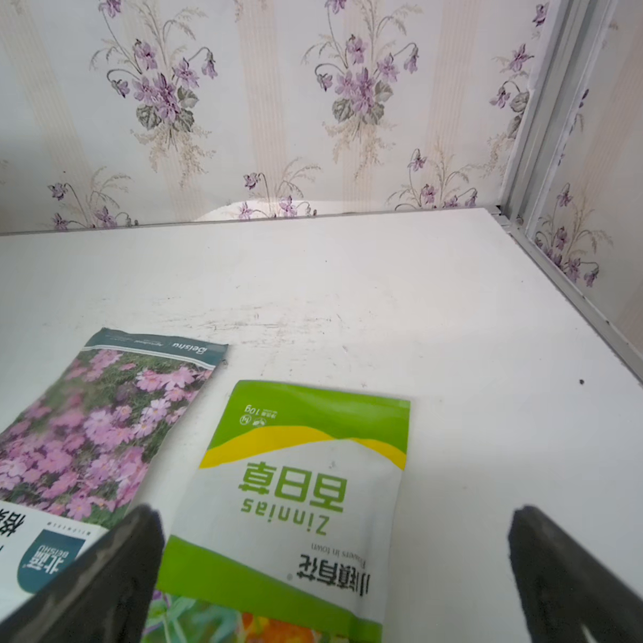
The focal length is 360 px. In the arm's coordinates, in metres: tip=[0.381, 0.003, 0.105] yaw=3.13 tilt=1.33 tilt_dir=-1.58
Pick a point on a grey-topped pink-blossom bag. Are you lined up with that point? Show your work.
Grey-topped pink-blossom bag: pixel (77, 440)
Going straight down, the gripper lands at: (330, 621)
Gap right in the image ~ -0.152 m
Gap up in the image ~ 0.079 m
Image right, in the arm's axes = (cos(yaw), sin(yaw)) = (cos(3.13), sin(3.13)) = (-1.000, 0.012)
Image up, in the arm's axes = (-sin(yaw), cos(yaw)) = (-0.012, -1.000)
Move = gap right * image right + gap up * image up = -0.152 * (-1.000, 0.012) + 0.079 * (-0.012, -1.000) = (0.151, -0.081) m
Target = tip + move = (0.381, 0.003) + (0.151, -0.081) = (0.532, -0.078) m
Length of the move = sqrt(0.151**2 + (-0.081)**2) = 0.171 m
Lined up (within 0.02 m)? 0.171 >= 0.02, so no
